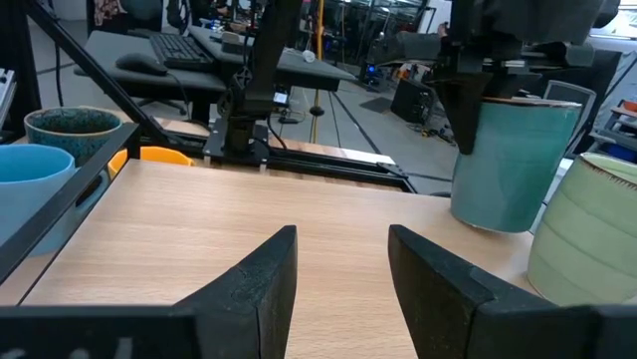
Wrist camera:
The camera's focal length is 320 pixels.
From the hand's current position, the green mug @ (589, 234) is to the right.
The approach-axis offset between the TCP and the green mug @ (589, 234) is 8.8 centimeters.
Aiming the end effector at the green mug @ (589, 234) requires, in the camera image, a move down.
